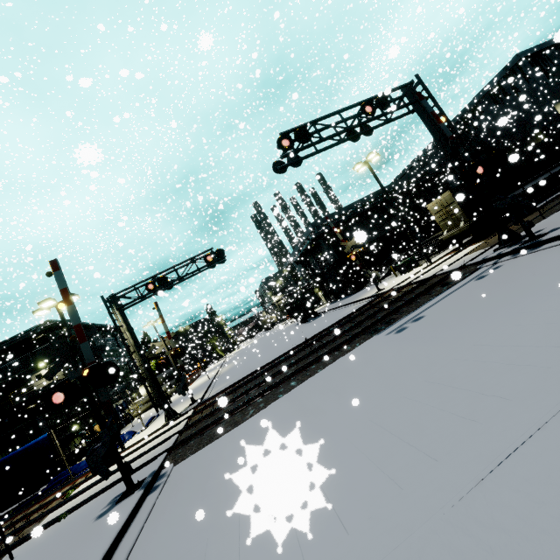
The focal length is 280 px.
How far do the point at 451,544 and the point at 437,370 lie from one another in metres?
3.68

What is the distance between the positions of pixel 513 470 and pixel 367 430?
2428 mm

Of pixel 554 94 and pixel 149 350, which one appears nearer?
pixel 149 350

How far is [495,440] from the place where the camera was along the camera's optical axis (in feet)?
11.1

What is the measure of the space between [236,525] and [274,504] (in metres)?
5.52

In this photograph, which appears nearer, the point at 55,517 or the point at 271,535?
the point at 271,535

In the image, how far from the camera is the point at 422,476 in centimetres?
346

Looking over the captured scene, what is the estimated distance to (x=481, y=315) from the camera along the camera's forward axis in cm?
732

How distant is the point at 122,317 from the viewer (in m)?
18.0

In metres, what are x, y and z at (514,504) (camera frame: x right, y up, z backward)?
(2.17, -2.08, -2.60)

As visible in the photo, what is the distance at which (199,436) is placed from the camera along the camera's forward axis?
10305mm

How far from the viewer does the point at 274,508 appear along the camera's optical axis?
0.40 meters

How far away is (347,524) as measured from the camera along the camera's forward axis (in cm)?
336

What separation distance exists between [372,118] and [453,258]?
35.3 ft

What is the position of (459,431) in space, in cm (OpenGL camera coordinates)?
(245, -207, -382)

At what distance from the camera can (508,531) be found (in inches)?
95.1

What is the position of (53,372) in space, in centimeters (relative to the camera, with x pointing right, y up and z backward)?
(-692, -283, -857)

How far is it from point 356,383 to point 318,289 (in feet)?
136

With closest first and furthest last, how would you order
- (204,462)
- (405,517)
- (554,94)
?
1. (405,517)
2. (204,462)
3. (554,94)

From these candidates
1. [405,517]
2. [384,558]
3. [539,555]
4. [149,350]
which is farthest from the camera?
[149,350]

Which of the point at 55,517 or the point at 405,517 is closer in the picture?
the point at 405,517

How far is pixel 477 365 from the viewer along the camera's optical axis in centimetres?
516

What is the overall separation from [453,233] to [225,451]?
21104 mm
